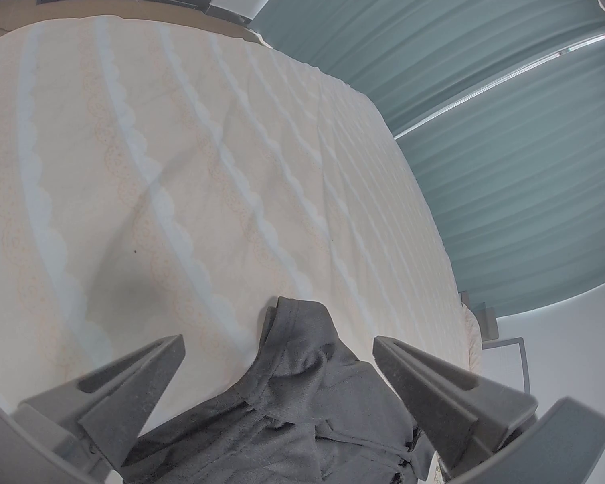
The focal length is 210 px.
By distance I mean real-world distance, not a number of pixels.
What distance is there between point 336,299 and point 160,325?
0.178m

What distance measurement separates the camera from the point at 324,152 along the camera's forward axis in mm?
330

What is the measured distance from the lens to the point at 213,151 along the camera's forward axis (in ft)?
0.559

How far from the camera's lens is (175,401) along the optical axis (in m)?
0.092

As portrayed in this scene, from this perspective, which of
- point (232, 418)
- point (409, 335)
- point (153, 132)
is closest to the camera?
point (232, 418)

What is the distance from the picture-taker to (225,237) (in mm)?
156

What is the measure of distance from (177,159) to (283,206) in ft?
0.370

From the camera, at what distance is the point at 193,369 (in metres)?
0.108

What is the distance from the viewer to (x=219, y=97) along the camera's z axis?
195mm

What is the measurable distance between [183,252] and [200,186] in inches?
2.24

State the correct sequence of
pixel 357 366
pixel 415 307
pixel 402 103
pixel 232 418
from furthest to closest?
1. pixel 402 103
2. pixel 415 307
3. pixel 357 366
4. pixel 232 418

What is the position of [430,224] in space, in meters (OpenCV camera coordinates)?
(0.652, -0.085, 0.981)

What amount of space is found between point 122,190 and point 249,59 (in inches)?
12.28

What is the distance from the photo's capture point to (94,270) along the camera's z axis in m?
0.081

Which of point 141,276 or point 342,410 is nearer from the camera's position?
point 141,276

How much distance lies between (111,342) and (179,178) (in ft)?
0.401

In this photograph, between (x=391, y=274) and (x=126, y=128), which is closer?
(x=126, y=128)

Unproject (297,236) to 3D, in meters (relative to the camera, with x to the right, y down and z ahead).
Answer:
(-0.005, -0.006, 0.217)

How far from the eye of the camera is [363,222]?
347 mm

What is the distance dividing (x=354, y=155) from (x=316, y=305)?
37.1cm

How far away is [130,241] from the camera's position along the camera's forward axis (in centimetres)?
10.2

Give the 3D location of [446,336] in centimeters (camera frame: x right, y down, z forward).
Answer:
(53.5, 34.3, 65.3)
